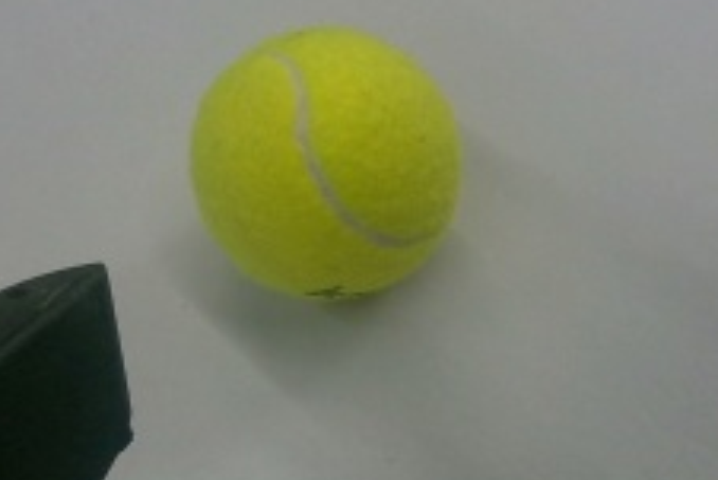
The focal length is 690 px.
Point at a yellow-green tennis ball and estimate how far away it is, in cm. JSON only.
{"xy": [325, 131], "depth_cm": 14.5}
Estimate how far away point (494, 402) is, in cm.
17.6
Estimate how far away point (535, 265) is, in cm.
19.8
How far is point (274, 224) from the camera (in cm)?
15.1
